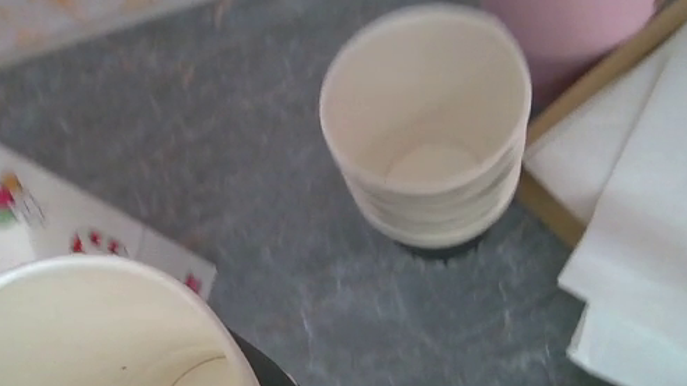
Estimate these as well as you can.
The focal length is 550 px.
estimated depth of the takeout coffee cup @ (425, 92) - 24.7 cm
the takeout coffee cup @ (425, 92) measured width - 8.3 cm
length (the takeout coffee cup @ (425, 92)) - 11.8 cm
